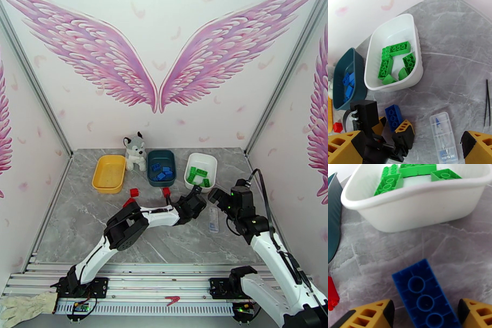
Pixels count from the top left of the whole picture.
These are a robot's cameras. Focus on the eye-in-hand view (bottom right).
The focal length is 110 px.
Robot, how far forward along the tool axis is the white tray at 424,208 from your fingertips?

Around 3.4 cm.

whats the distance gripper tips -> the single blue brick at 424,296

Around 1.9 cm.

